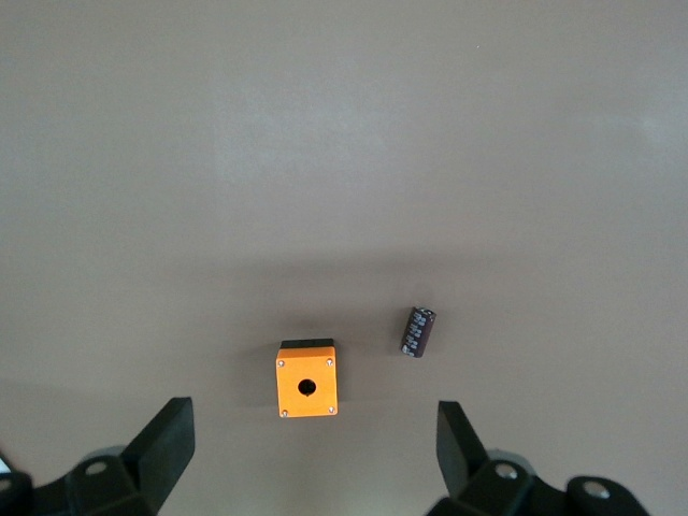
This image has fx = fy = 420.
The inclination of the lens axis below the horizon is 80 degrees.
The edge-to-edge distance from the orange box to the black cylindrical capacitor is 8.9 cm.
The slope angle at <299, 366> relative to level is 6 degrees.
